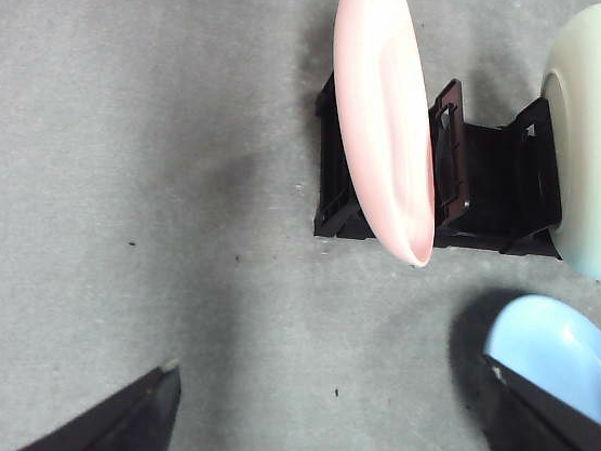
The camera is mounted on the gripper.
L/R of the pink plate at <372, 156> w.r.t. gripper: right
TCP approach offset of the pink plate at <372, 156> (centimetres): 15.8
